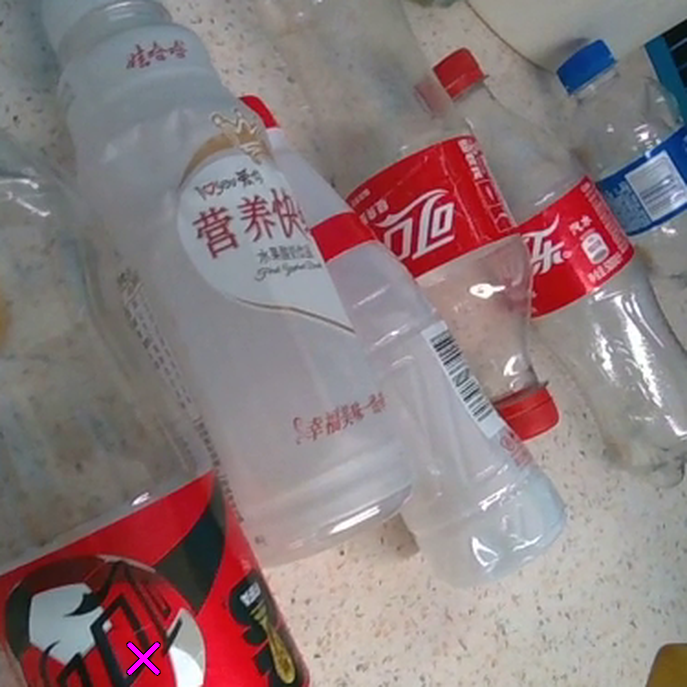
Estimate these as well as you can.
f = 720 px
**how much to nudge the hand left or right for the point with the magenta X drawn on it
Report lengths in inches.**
It comes to 1.3 inches to the left.

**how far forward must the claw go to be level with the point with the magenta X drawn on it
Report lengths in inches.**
About 2.0 inches along the axis.

